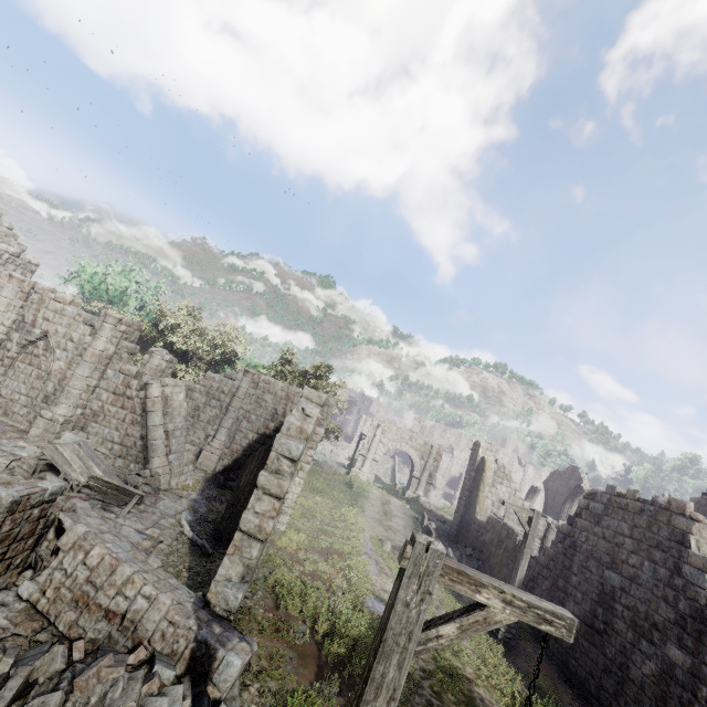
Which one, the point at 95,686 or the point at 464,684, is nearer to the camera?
the point at 95,686

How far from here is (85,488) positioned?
39.9ft

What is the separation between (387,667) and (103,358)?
681 inches

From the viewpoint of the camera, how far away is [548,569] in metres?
15.0

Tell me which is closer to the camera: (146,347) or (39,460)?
(39,460)

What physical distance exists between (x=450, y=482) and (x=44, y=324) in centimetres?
6238

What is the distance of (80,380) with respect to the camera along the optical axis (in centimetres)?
1524

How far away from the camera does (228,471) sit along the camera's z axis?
20.2 meters

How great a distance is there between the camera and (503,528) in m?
19.4

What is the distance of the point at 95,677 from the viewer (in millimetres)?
5227

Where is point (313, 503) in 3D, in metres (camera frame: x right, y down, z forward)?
(-2.31, 8.57, 20.25)

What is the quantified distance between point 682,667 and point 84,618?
1413 centimetres

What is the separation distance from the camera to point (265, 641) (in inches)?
326

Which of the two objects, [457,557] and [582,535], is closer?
[582,535]

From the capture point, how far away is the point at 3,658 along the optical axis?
17.9ft

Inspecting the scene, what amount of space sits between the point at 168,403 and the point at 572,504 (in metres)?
31.8

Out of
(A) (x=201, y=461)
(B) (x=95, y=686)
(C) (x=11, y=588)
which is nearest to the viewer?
(B) (x=95, y=686)

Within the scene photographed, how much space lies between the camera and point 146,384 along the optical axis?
15.6m

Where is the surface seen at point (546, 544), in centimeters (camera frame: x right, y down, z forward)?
(1090, 1077, 1998)

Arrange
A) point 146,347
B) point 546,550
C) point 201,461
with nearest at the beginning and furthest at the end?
point 546,550 < point 201,461 < point 146,347

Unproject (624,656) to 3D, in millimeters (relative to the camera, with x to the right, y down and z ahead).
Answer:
(8223, 9195, 10719)

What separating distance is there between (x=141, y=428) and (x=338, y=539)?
1020cm

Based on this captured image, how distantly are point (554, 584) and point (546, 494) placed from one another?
2123 centimetres
